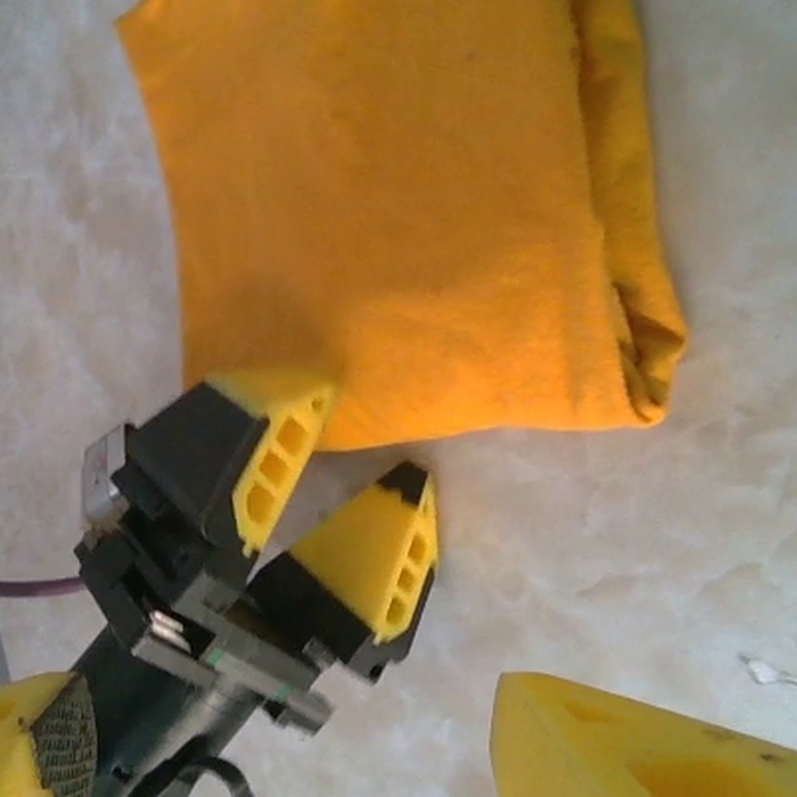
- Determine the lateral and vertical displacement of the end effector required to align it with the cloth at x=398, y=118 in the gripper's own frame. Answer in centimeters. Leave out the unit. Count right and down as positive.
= 3.5, -5.0
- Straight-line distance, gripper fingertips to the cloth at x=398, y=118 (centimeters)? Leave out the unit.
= 19.9
